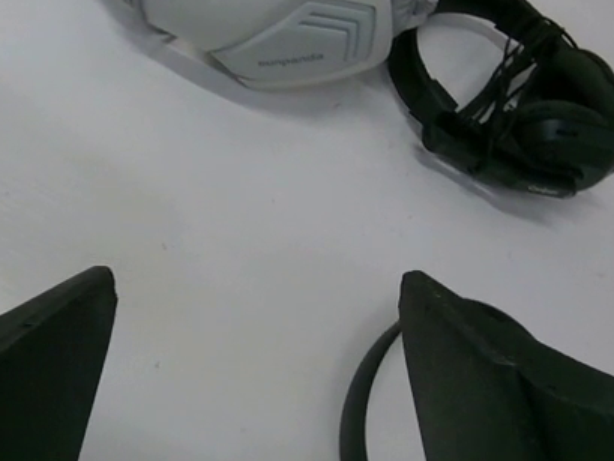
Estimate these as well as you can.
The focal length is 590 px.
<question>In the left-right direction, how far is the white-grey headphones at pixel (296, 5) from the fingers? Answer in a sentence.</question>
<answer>To line the gripper up with the white-grey headphones at pixel (296, 5), it needs to move 1.4 cm to the right.</answer>
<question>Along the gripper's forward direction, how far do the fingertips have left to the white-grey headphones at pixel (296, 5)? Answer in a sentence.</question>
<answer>In the pointing direction, the distance still to close between the jaws and the white-grey headphones at pixel (296, 5) is 20.1 cm.</answer>
